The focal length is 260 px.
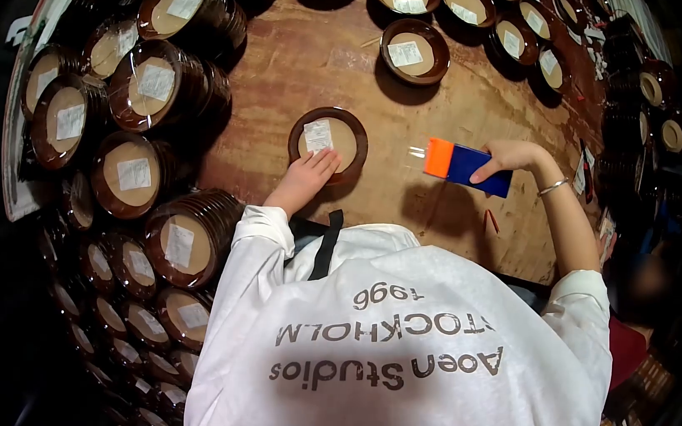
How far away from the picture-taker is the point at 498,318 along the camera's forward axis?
21.7 centimetres

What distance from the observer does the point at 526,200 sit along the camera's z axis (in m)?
0.573

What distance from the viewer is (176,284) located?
0.358 m

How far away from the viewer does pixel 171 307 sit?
388 mm

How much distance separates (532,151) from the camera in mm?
278

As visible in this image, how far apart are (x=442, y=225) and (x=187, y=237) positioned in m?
0.537

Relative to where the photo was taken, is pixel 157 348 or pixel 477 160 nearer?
pixel 477 160

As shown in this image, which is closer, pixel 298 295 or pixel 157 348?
pixel 298 295

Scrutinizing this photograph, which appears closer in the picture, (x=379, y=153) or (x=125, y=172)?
(x=125, y=172)

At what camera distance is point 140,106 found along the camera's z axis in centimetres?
29.0

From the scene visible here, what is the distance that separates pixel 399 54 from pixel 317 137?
0.798 feet

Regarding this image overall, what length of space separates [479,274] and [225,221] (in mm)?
400

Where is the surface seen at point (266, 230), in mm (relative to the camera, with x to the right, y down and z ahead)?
(-108, 25, 361)

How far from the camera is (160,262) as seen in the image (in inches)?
13.55

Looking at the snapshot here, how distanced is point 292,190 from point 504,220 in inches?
21.30

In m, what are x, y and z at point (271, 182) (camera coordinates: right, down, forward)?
(-0.152, -0.066, 0.542)

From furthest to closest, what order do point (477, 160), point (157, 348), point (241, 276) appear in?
point (157, 348) → point (477, 160) → point (241, 276)

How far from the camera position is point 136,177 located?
32.9 centimetres

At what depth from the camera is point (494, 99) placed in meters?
0.501

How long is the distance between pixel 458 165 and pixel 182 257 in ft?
1.568

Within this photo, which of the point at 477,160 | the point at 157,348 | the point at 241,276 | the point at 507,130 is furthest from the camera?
the point at 507,130

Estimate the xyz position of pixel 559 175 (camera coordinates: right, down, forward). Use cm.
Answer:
(30.6, -5.5, 25.9)

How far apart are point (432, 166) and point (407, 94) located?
21.6cm
